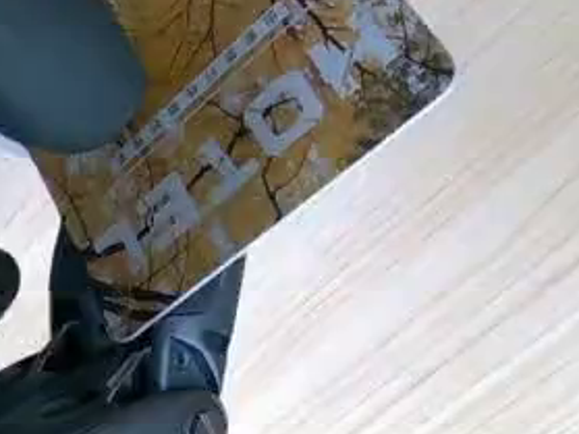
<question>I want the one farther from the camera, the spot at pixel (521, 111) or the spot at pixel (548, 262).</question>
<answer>spot at pixel (548, 262)</answer>
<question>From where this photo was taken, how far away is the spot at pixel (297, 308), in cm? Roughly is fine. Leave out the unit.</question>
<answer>22</answer>
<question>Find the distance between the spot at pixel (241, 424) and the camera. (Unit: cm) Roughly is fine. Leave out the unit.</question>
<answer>25</answer>
